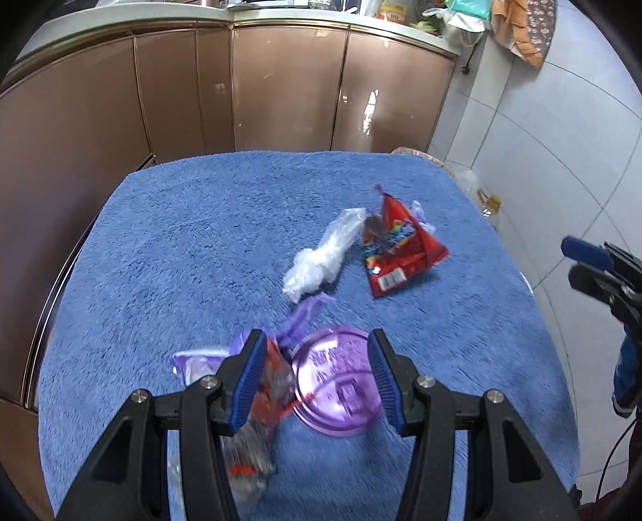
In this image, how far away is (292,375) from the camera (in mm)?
149

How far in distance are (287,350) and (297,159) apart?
0.939 feet

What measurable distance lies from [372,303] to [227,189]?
0.23 meters

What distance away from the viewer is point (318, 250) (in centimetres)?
21.0

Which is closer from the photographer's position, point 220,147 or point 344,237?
point 344,237

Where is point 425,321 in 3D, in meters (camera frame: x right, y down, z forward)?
(0.098, 0.047, 0.208)

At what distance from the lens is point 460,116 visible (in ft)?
2.28

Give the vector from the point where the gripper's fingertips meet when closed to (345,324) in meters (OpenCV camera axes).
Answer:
(0.023, 0.010, 0.070)

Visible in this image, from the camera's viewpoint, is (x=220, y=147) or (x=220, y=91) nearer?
(x=220, y=91)

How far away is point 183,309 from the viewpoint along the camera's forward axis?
19.2cm

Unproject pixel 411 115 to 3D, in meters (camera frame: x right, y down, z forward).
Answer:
(0.409, -0.672, 0.867)

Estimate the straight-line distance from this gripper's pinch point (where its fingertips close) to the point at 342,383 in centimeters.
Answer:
5.1

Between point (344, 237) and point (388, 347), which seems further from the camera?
point (344, 237)

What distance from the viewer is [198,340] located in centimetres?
17.8

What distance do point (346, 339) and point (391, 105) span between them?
1.04 metres

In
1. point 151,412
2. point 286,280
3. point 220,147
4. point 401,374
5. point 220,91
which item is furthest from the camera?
point 220,147

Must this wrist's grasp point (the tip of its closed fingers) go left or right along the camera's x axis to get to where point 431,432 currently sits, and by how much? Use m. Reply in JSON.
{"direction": "right", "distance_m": 0.032}

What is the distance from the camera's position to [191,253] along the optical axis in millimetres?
228

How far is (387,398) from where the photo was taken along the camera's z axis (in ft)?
0.27

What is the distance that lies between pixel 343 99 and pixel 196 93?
1.918 feet

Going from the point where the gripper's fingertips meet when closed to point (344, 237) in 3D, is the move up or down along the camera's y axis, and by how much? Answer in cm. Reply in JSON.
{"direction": "up", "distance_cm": 6.4}

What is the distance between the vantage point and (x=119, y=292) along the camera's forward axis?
190 mm

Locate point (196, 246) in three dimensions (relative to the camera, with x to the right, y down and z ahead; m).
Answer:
(-0.126, -0.024, 0.234)

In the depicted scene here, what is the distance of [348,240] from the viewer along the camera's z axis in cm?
22.1

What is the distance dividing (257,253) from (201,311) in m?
0.08

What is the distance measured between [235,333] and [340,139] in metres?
1.04

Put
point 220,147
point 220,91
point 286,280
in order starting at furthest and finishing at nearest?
1. point 220,147
2. point 220,91
3. point 286,280
